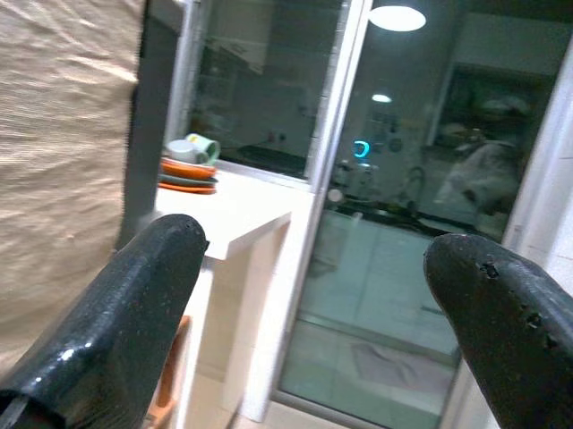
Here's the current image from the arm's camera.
The cup @ (181, 150): less than 200 cm from camera?
(1) Yes
(2) No
(1)
What depth does the camera see the surface at (139, 344) at?
(1) 6.4 cm
(2) 3.4 cm
(1)
So how far away from us is the surface at (69, 53) in this picture?
(1) 30.4 cm
(2) 48.5 cm
(3) 77.6 cm
(4) 124.0 cm
(1)
